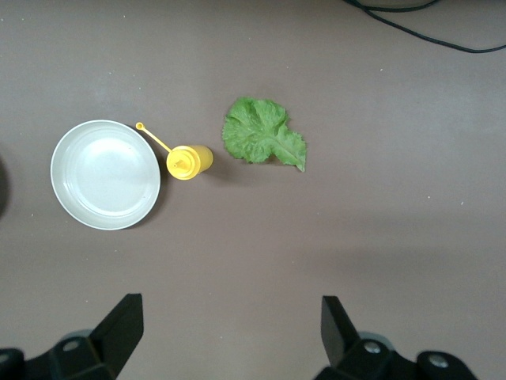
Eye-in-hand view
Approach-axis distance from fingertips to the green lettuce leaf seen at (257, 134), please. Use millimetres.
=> 399 millimetres
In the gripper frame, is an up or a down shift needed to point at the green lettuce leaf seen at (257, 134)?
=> up
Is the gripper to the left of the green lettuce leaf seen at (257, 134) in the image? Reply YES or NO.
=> YES
